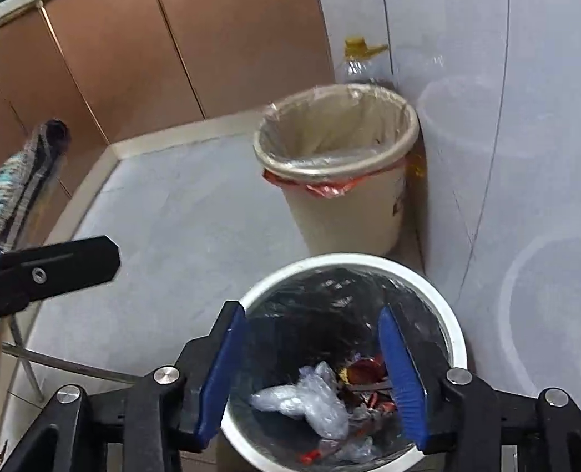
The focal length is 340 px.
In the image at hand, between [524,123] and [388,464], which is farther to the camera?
[388,464]

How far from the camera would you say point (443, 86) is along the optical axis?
31.6cm

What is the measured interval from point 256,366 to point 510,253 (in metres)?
0.285

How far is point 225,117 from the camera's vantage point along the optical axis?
3.494 ft

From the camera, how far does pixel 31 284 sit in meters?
0.092

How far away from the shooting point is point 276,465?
242mm

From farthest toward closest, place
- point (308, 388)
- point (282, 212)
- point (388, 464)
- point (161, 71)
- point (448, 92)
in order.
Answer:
point (161, 71), point (282, 212), point (308, 388), point (448, 92), point (388, 464)

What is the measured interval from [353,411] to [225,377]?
33.1 cm

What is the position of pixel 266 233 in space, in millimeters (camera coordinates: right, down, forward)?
(-55, -6, 786)

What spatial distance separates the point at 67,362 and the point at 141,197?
24.91 inches

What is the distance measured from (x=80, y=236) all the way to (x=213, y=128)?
0.576m

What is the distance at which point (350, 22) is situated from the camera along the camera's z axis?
2.106ft

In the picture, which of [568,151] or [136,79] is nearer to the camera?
[568,151]

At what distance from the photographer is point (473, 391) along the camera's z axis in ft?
0.217

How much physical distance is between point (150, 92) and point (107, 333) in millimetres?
759

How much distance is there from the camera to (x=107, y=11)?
770mm

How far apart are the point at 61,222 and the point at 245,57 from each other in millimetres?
785

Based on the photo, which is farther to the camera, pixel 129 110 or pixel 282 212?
pixel 129 110

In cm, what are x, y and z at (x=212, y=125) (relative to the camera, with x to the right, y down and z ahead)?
(-26.7, -37.1, 109.2)

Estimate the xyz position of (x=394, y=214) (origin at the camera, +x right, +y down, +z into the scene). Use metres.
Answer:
(0.181, -0.036, 0.576)

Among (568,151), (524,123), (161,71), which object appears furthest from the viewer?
(161,71)

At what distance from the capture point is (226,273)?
2.421ft

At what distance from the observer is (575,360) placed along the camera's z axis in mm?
116
